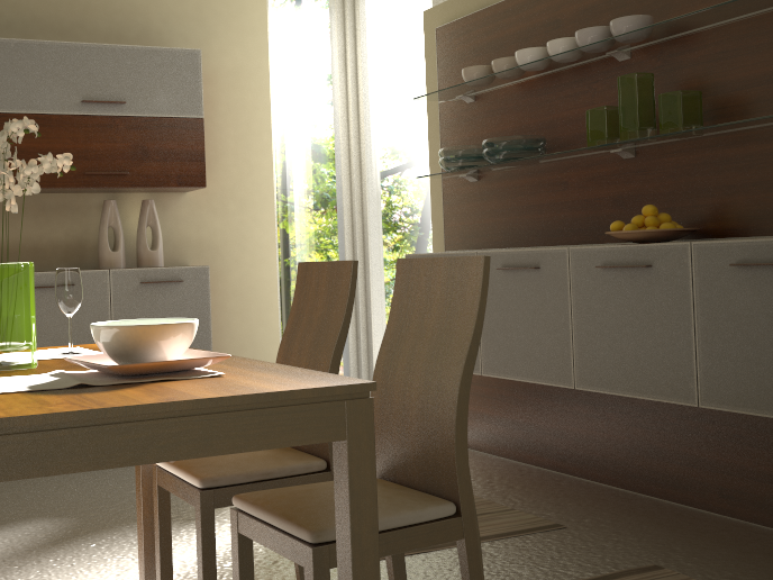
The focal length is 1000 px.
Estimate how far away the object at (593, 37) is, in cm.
408.7
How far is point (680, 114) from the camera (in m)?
3.651
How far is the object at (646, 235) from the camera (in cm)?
379.2
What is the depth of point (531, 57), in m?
4.410
